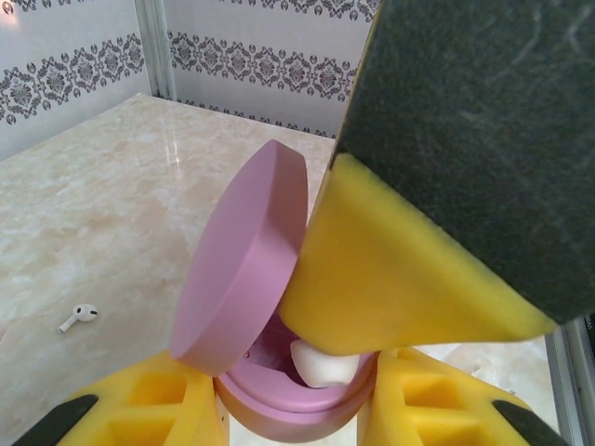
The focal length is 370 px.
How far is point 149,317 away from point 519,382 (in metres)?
0.328

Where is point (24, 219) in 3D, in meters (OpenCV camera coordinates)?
(-0.313, -0.007, 0.424)

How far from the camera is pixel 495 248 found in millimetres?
41

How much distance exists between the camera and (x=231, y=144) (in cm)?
59.1

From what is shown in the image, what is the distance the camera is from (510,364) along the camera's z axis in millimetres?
319

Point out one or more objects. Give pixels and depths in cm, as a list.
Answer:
- lid (247, 268): 5.6 cm
- purple case (298, 403): 6.8 cm
- white earbud (79, 315): 31.8 cm

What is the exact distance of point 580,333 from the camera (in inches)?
13.58

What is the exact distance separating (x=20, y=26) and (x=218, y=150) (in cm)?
31.5

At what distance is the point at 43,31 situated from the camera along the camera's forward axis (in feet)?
1.752

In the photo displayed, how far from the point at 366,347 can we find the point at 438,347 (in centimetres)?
30.1

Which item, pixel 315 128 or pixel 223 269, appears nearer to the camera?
pixel 223 269

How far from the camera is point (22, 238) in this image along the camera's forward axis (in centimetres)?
40.1

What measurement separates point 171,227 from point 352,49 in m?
0.418

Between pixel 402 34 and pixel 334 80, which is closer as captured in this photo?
pixel 402 34

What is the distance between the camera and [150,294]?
1.162ft

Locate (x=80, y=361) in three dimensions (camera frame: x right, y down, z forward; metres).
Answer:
(-0.173, 0.112, 0.298)

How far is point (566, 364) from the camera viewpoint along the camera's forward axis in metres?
0.325

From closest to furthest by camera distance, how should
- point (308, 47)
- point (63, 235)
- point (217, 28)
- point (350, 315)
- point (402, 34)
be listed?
1. point (402, 34)
2. point (350, 315)
3. point (63, 235)
4. point (308, 47)
5. point (217, 28)
